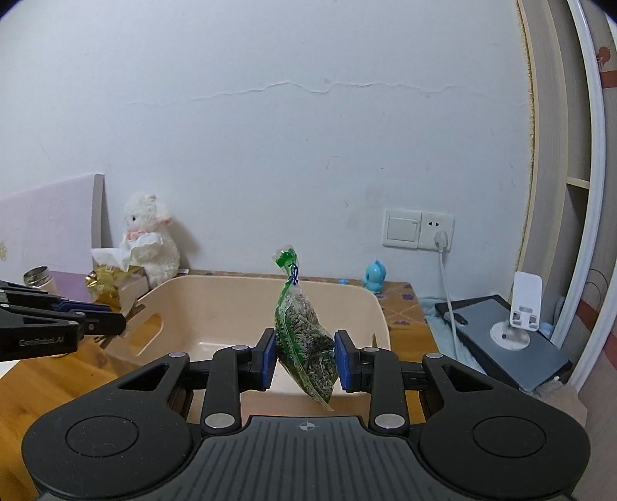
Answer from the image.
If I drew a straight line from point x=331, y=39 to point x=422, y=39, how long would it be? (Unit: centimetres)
Estimated: 21.2 cm.
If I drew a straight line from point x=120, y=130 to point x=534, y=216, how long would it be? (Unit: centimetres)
Estimated: 113.3 cm.
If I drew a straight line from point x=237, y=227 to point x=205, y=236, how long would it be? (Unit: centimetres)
Estimated: 9.3 cm.
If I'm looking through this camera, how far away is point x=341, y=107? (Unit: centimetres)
Close to 55.6 cm.
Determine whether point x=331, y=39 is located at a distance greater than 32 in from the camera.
Nope.
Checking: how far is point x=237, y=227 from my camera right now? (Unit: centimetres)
It's 68.8 cm away.
